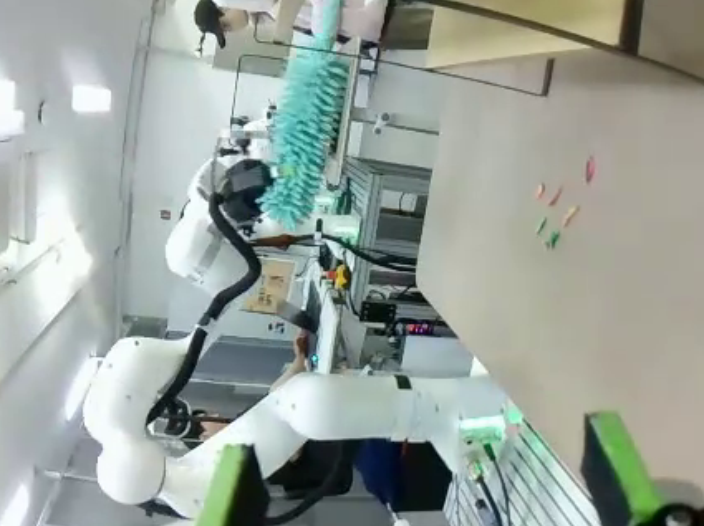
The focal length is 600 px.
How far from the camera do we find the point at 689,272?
1.593 feet

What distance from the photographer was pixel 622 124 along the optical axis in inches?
25.13

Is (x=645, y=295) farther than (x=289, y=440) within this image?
No

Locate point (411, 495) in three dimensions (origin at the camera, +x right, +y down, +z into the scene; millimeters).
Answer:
(225, 912, 2241)

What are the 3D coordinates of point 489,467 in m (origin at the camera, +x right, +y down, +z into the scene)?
(0.238, 0.360, 1.001)

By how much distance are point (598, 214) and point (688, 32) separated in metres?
0.253

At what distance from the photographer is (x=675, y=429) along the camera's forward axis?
476 millimetres

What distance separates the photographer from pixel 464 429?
979 millimetres

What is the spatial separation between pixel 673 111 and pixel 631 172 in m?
0.095

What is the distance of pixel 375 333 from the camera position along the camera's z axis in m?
2.337

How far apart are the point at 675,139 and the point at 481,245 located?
1.712 ft

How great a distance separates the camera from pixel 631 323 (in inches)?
23.03

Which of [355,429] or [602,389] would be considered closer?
[602,389]

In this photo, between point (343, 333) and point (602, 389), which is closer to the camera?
point (602, 389)

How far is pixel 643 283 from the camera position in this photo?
571mm

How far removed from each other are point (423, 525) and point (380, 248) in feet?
4.390

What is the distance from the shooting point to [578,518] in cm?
71.3
